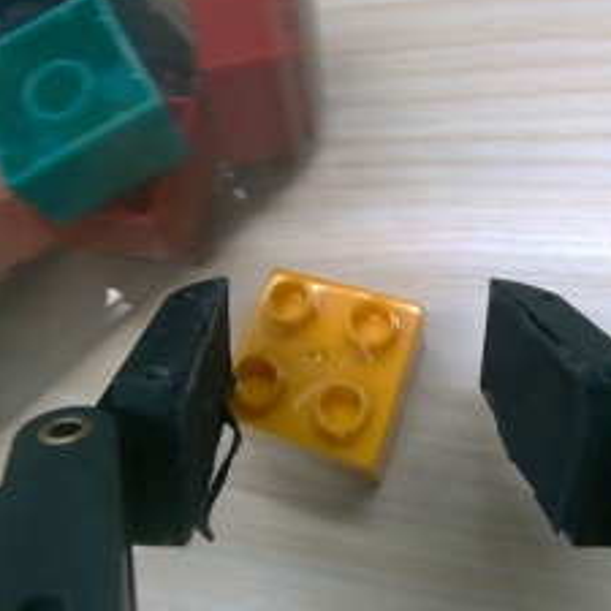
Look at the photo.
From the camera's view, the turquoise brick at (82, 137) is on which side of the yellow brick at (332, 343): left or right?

Left

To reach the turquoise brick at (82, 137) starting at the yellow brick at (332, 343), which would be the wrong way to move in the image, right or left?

Right

